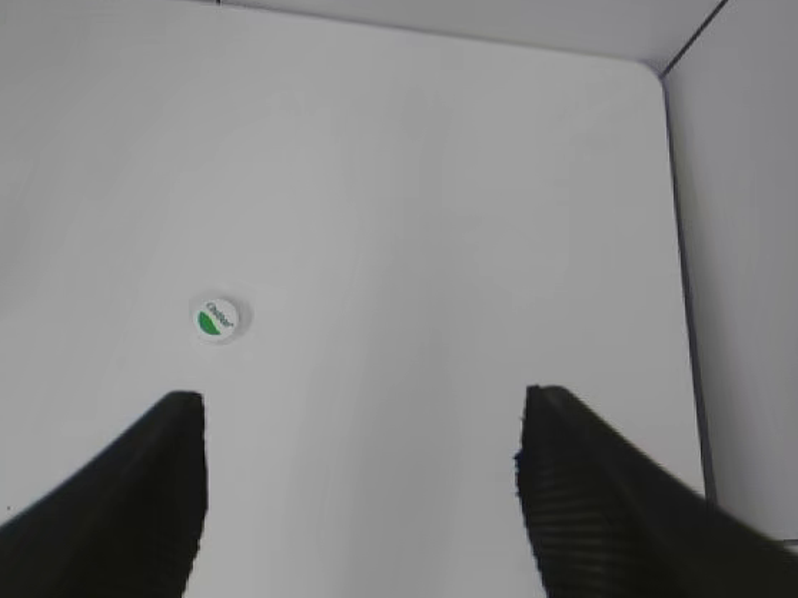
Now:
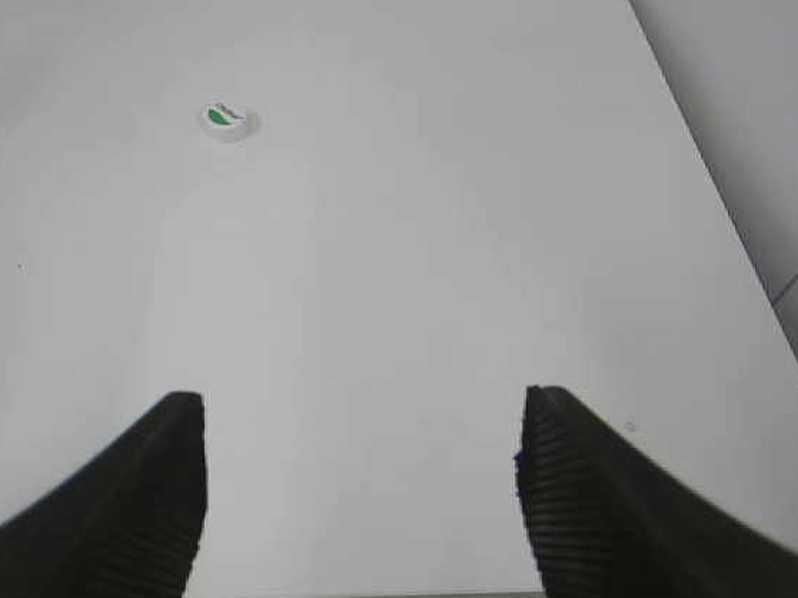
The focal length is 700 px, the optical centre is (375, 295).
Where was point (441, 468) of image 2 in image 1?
out of view
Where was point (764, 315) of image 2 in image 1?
out of view
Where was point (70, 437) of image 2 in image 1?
out of view
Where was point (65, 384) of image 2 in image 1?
out of view
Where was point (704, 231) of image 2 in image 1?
hidden
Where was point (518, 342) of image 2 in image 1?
out of view
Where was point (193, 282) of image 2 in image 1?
hidden
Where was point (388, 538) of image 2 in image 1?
out of view
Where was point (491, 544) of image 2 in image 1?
out of view
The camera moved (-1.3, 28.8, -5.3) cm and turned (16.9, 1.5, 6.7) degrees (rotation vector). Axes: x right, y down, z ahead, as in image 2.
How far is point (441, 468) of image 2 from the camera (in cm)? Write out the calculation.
Match in image 1: out of view, so can't triangulate
Depth ≈ 37.0 cm
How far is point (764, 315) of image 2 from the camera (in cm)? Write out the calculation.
Match in image 1: out of view, so can't triangulate
Depth ≈ 44.6 cm
